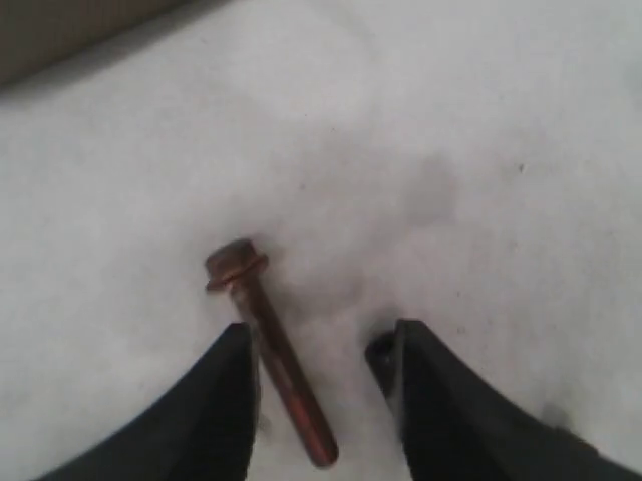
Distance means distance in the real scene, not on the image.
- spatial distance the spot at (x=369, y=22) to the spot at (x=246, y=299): 4.5 in.
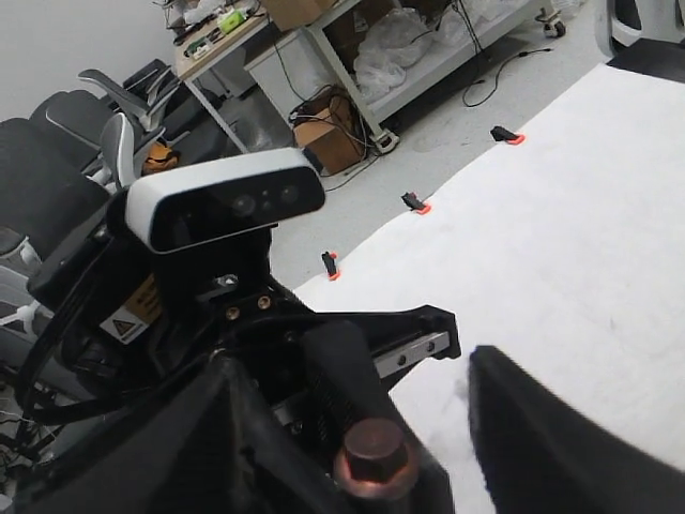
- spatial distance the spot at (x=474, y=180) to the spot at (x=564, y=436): 25.0 in.
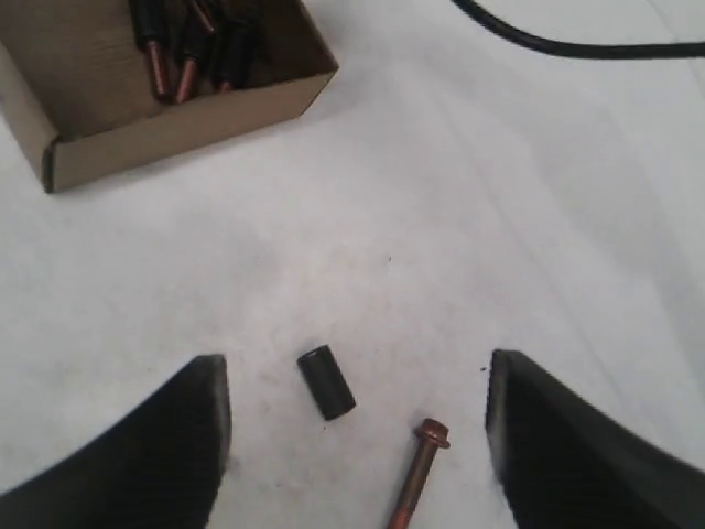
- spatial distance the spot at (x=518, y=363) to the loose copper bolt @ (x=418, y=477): 7.9 in.
